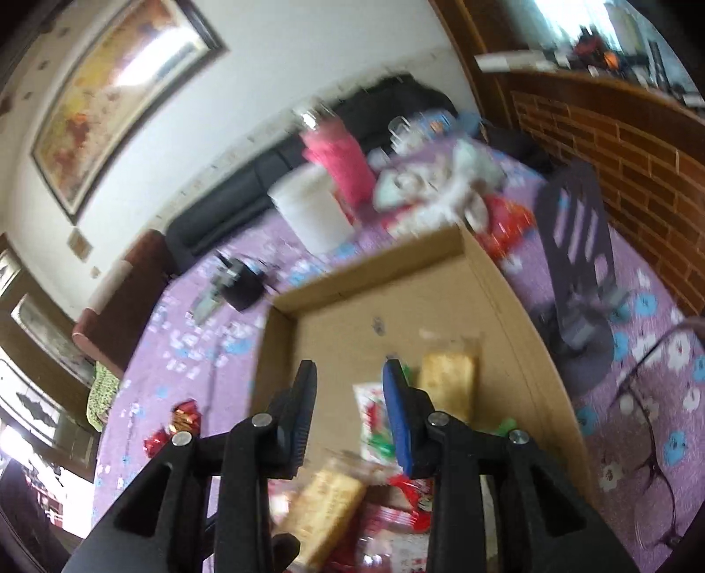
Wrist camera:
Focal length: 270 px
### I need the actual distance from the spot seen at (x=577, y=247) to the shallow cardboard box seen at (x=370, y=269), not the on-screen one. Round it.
18 centimetres.

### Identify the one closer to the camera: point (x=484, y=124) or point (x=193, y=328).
Point (x=193, y=328).

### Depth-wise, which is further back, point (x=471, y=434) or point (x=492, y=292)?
Point (x=492, y=292).

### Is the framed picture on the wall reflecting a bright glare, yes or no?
Yes

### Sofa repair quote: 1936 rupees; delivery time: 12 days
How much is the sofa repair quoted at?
1936 rupees

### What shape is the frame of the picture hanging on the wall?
The picture frame is rectangular.

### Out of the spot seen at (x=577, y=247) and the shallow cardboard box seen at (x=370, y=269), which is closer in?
The spot seen at (x=577, y=247).

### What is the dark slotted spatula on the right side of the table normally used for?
Cooking

